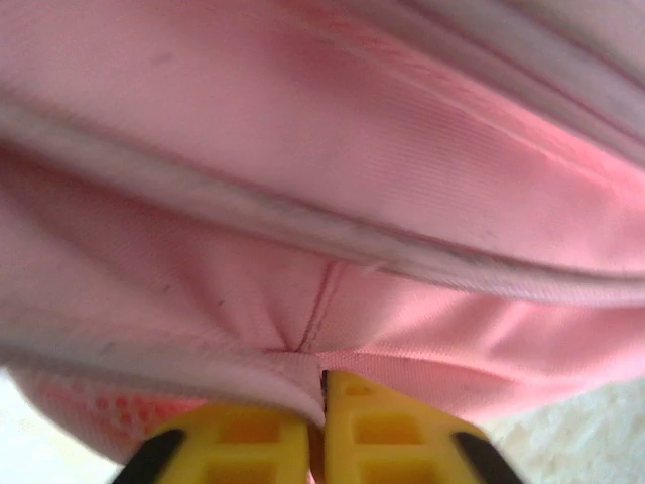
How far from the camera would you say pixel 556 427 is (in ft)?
1.115

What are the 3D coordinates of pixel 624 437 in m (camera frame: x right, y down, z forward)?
(0.318, 0.198, 0.405)

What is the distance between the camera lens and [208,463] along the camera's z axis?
0.191 feet

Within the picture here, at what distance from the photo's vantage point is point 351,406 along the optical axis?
7.3cm

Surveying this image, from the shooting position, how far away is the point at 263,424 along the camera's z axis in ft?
0.238

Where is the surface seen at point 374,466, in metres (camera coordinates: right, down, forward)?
(0.009, 0.033, 0.058)

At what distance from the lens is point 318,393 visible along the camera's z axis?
3.14 inches

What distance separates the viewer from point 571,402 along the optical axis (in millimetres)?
337

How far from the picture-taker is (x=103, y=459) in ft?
0.575

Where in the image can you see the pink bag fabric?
(333,202)

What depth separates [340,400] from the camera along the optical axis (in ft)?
0.248
